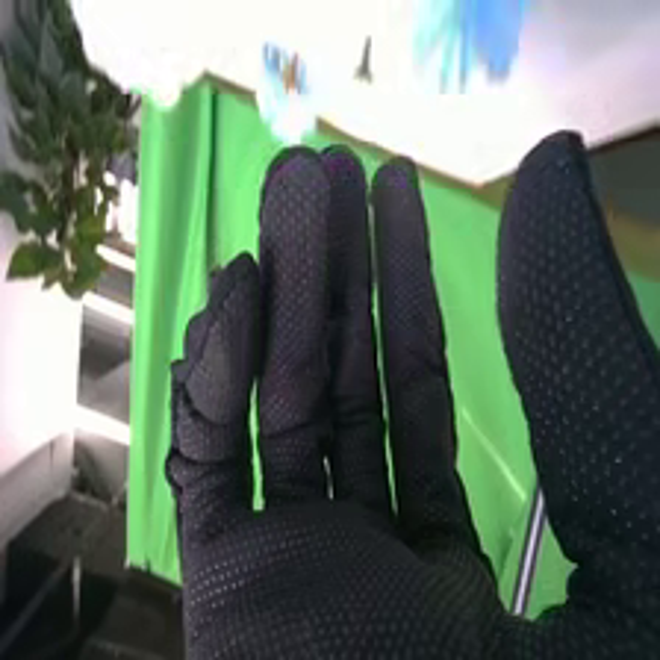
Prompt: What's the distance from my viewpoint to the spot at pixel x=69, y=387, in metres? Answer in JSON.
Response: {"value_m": 3.222}

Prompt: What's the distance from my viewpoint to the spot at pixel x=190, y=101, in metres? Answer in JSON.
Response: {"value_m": 1.186}

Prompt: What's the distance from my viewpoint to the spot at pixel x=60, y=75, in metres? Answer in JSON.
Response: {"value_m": 2.156}

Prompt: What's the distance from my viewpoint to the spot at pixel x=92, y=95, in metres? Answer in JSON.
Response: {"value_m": 2.345}

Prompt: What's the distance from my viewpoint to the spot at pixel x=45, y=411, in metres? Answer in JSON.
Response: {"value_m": 2.959}

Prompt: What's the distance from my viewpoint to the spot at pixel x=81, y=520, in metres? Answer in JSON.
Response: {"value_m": 2.835}

